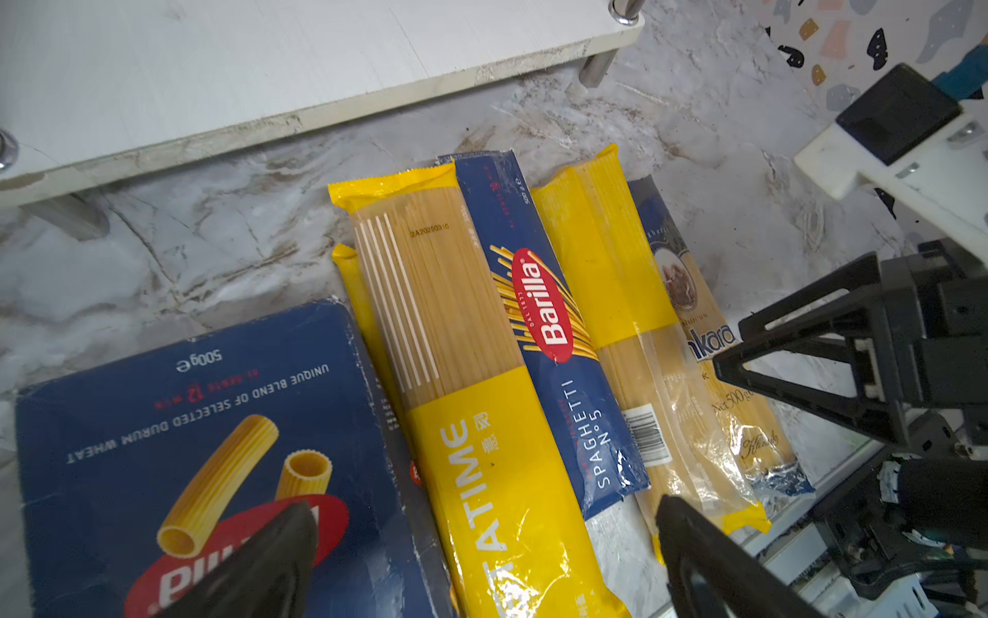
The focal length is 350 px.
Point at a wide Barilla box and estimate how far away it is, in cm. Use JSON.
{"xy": [592, 434], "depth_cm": 23.1}
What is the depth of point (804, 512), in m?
0.295
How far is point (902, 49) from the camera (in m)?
0.438
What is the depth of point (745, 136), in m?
0.416
